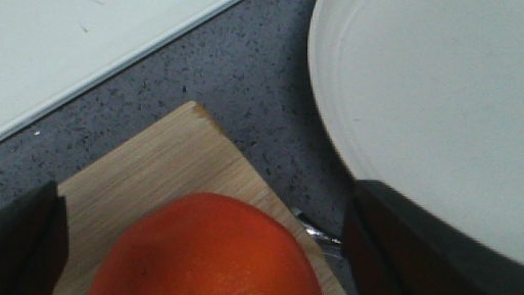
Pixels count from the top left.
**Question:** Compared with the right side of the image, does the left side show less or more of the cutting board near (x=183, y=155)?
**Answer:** more

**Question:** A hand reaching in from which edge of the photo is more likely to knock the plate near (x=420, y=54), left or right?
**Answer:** right

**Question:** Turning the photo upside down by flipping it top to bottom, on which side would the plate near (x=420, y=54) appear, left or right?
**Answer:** right

